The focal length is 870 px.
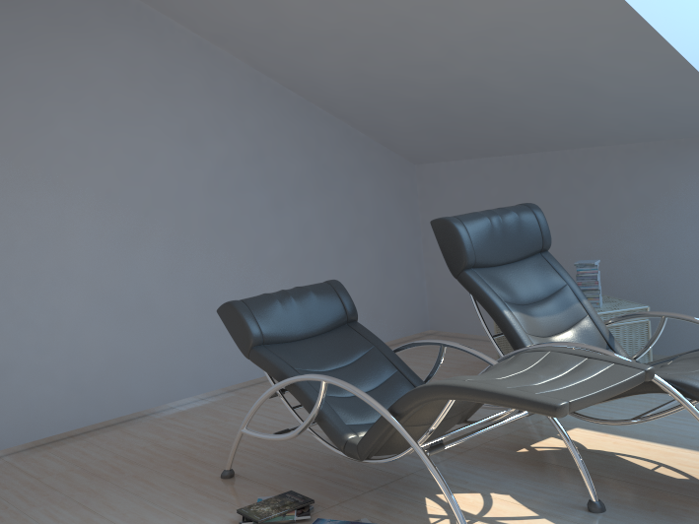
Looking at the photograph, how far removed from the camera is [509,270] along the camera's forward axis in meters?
4.69

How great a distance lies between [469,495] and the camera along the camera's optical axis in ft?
13.3

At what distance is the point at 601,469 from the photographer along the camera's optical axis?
167 inches

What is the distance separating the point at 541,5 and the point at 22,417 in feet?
12.9

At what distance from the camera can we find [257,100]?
6.54 meters

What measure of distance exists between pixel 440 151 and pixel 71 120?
299 cm

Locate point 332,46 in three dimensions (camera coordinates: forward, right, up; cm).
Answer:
(583, -11, 142)

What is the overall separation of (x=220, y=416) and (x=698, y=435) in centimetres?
290

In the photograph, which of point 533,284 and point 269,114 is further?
point 269,114

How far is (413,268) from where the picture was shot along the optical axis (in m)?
7.66

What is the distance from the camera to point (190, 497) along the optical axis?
4329 mm

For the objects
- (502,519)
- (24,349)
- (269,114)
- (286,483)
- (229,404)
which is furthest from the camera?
(269,114)

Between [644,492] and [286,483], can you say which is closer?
[644,492]

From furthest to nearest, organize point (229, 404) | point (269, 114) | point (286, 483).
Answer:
1. point (269, 114)
2. point (229, 404)
3. point (286, 483)

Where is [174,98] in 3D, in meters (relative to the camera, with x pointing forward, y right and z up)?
(6.08, -1.22, 1.14)

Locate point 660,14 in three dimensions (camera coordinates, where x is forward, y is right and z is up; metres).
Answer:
(4.71, 1.61, 1.29)

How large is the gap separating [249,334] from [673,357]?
2076mm

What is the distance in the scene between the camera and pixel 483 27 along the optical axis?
5.10m

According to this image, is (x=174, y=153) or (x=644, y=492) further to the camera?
(x=174, y=153)

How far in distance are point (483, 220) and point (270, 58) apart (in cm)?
241

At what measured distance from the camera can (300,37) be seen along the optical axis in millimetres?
5825

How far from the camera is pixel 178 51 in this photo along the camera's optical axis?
6095 mm

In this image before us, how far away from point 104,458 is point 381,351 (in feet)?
6.08
